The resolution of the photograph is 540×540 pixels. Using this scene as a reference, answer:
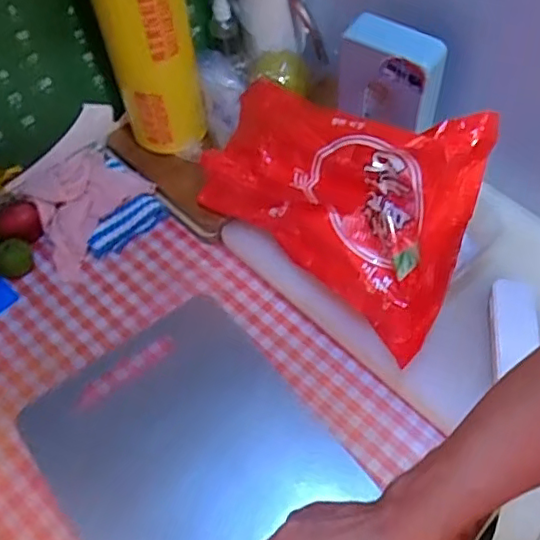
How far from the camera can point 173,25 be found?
664 mm

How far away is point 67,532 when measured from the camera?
58.9cm

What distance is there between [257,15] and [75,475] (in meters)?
0.598

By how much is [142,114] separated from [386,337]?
0.405 meters

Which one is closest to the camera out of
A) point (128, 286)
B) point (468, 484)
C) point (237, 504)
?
point (468, 484)

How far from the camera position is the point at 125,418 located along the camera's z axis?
64.8 centimetres

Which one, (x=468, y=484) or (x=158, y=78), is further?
(x=158, y=78)

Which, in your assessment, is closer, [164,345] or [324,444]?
[324,444]

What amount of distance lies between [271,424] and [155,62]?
0.423 meters

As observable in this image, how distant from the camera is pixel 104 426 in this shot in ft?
2.109

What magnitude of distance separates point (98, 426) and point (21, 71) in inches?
16.08

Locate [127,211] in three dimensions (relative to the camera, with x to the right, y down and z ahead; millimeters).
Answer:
(-176, -75, 774)

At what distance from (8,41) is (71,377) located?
37.5 centimetres

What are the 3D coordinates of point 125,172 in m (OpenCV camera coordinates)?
(-0.185, -0.129, 0.799)

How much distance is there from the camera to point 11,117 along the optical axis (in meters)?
0.730

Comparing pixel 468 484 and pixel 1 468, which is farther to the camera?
pixel 1 468

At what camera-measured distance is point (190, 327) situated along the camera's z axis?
2.297 ft

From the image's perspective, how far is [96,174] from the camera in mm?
791

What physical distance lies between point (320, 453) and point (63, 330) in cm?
32.2

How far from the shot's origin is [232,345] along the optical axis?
0.683 metres

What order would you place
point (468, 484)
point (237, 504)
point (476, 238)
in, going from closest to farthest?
point (468, 484) < point (237, 504) < point (476, 238)

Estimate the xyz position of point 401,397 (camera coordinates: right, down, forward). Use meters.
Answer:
(0.144, 0.138, 0.634)

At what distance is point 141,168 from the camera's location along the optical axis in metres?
0.799
